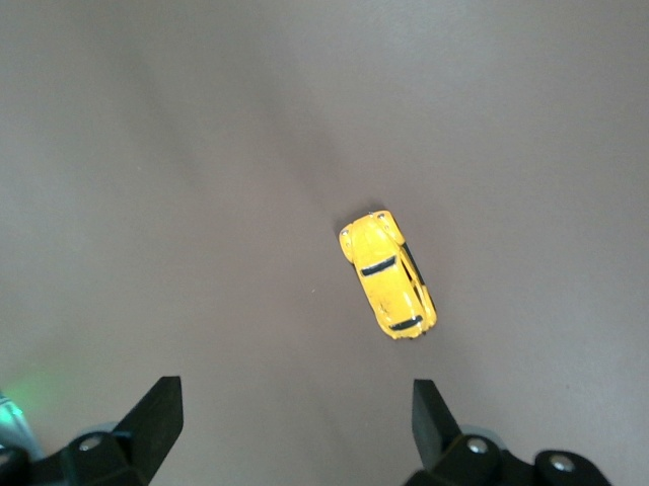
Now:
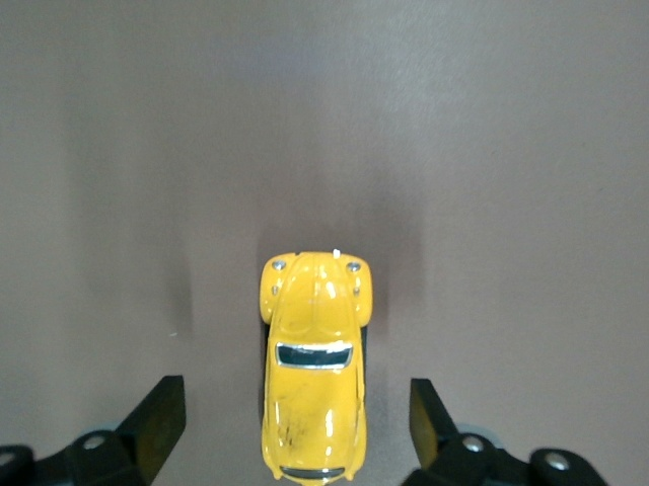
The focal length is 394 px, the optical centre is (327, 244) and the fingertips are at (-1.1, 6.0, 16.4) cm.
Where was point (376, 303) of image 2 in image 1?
[402, 229]
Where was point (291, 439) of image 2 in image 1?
[385, 309]
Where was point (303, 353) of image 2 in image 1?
[373, 268]
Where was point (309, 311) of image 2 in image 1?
[368, 247]
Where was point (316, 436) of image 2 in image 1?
[397, 303]
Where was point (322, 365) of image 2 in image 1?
[384, 268]
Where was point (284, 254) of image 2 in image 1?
[346, 226]
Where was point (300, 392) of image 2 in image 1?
[379, 285]
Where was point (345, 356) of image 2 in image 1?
[393, 260]
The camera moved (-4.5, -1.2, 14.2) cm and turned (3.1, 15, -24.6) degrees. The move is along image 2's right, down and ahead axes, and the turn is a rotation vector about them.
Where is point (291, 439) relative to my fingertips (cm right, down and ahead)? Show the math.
Same point in image 1: (385, 309)
Lens distortion: small
With the camera's turn undone = (385, 309) rotated by (-3.1, -15, 24.6) degrees = (247, 327)
Disparity in y = 327 - 439 = -112 px
Pixels from centre = 327 - 244 = 83 px
Depth = (focal length × move down - pixels from centre × move ahead) / disparity = (394 × (-1.2) - 83 × 14.2) / (-112) = (-472.8 - 1178.6) / (-112) = -1651.4 / (-112) = 14.7 cm
Right of the camera = (x - centre x) × depth / focal length = (291 - 327) × 14.7 / 394 = -1.3 cm
Down from the camera = (y - centre y) × depth / focal length = (439 - 244) × 14.7 / 394 = 7.3 cm
Offset = (right, down, depth) - fingertips = (-1.3, 7.3, 14.7) - (-1.1, 6.0, 16.4) = (-0.2, 1.3, -1.7) cm
If I closed now, would that point be between the fingertips? maybe
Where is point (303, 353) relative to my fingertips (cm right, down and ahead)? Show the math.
Same point in image 1: (373, 268)
Lens distortion: small
With the camera's turn undone = (373, 268) rotated by (-3.1, -15, 24.6) degrees = (253, 284)
Disparity in y = 284 - 353 = -69 px
Pixels from centre = 284 - 244 = 40 px
Depth = (focal length × move down - pixels from centre × move ahead) / disparity = (394 × (-1.2) - 40 × 14.2) / (-69) = (-472.8 - 568) / (-69) = -1040.8 / (-69) = 15.1 cm
Right of the camera = (x - centre x) × depth / focal length = (303 - 327) × 15.1 / 394 = -0.9 cm
Down from the camera = (y - centre y) × depth / focal length = (353 - 244) × 15.1 / 394 = 4.2 cm
Offset = (right, down, depth) - fingertips = (-0.9, 4.2, 15.1) - (-1.1, 6.0, 16.4) = (0.2, -1.8, -1.3) cm
If I closed now, would that point be between the fingertips? no
